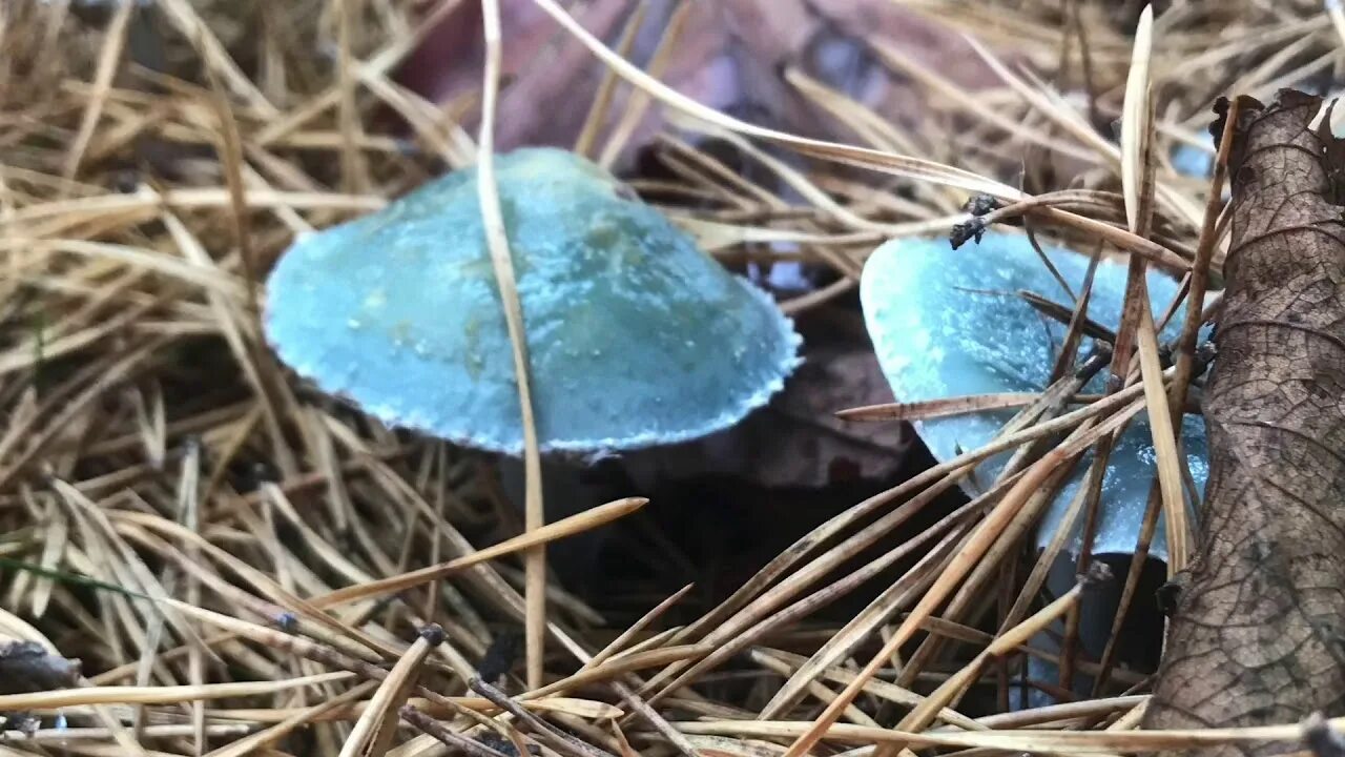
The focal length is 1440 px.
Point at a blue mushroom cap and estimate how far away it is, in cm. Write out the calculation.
Location: (576, 306)
Opposite edges: (269, 290), (798, 343)
Apparent span = √((798 - 269)² + (343 - 290)²) = 532 px
Physical span ≈ 4.4 cm
Distance from the camera = focal length · physical span / apparent span = 1440 · 4.4 / 532 = 11.9 cm
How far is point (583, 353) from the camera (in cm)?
11.5
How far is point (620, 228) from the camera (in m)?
0.125
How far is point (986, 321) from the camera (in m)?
0.111
